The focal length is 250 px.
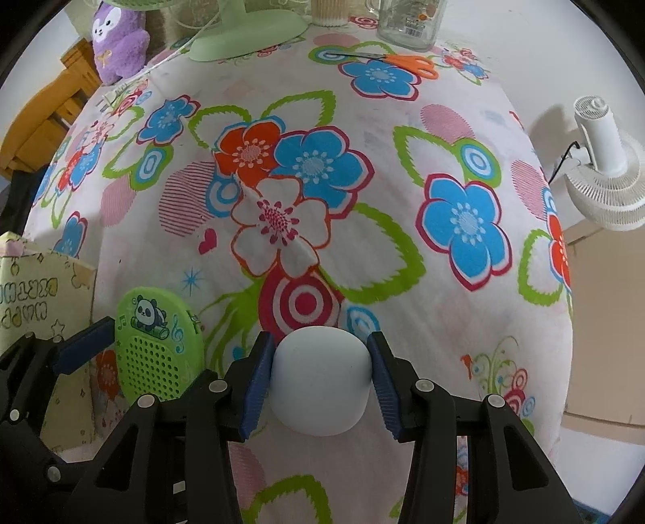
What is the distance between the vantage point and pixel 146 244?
149mm

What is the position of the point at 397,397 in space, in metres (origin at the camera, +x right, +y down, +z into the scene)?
(0.026, 0.041, 0.073)

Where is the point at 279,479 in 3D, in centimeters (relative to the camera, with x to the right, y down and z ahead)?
(-2.6, 12.7, 11.5)

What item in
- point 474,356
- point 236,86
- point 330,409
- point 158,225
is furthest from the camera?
point 236,86

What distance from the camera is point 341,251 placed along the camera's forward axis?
5.71 inches

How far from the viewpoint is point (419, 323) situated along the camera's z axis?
0.442ft

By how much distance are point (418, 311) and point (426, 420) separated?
8.3 centimetres

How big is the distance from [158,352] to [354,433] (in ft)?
0.40

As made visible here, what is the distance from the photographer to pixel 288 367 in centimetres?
10.5

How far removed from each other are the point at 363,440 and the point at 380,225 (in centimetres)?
13.1

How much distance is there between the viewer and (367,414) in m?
0.12

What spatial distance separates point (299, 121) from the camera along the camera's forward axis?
169 millimetres

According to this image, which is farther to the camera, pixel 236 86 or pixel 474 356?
pixel 236 86

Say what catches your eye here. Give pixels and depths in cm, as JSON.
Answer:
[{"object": "speaker", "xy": [157, 343], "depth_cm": 11.5}]

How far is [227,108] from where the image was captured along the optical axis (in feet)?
0.58

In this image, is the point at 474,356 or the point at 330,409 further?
the point at 474,356

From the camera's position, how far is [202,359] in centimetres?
11.9

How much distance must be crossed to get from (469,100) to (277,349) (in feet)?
0.96
